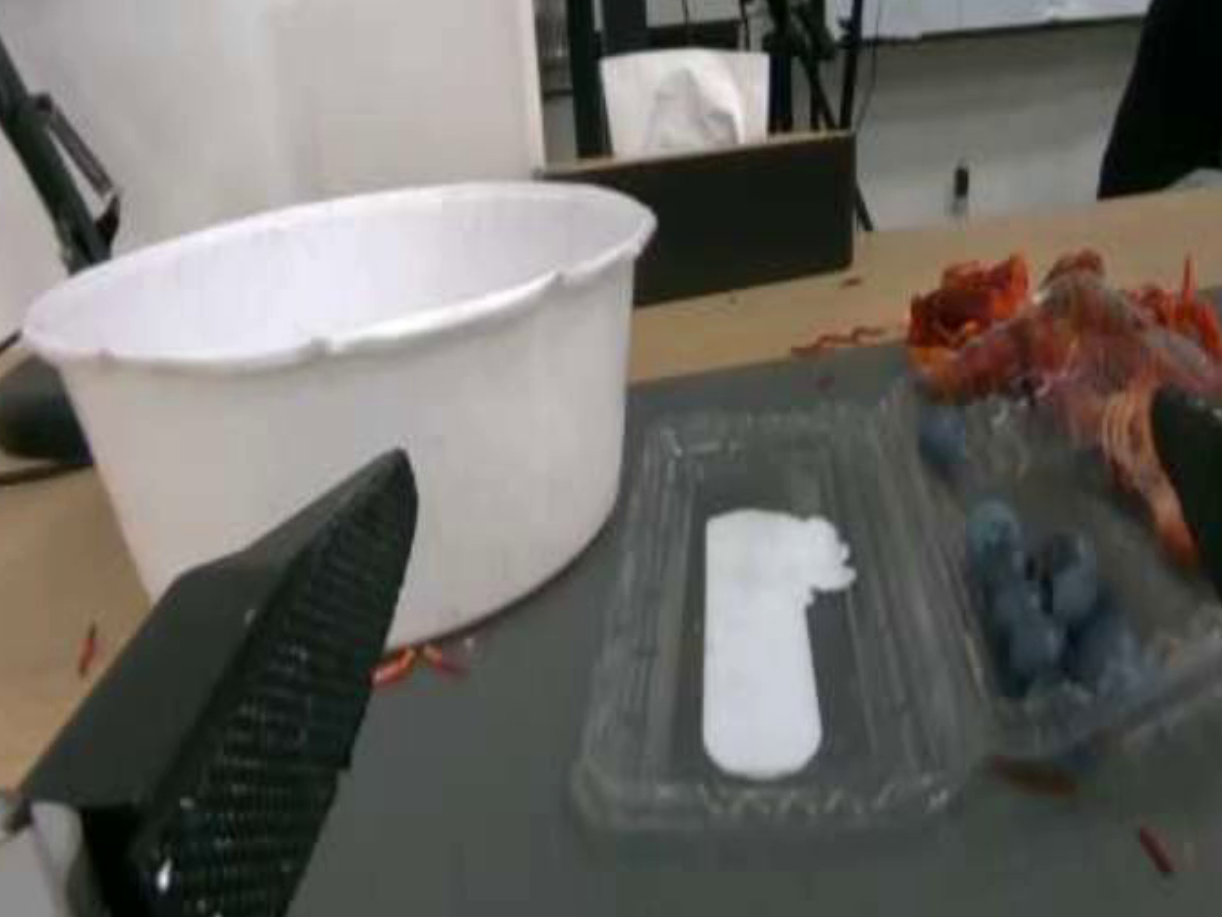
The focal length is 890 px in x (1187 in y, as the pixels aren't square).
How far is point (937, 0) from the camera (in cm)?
261.5
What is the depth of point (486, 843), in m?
0.23
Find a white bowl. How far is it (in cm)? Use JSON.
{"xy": [359, 346], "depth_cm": 25.1}
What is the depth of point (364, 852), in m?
0.23
